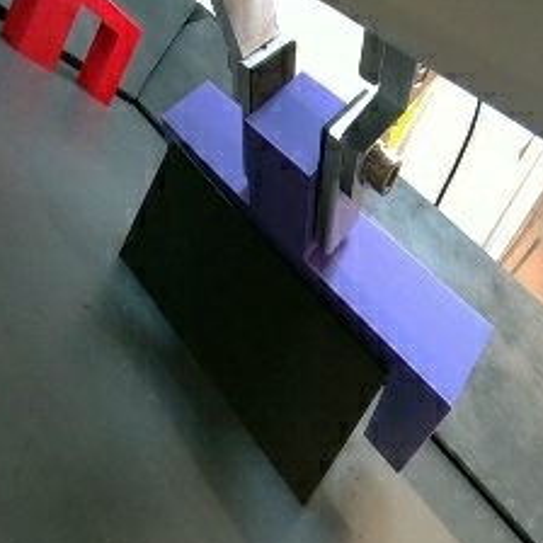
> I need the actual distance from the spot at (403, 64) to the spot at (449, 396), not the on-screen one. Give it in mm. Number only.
79
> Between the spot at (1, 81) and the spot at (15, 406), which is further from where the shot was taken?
spot at (1, 81)
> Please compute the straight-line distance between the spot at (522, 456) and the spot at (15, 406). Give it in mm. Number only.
385
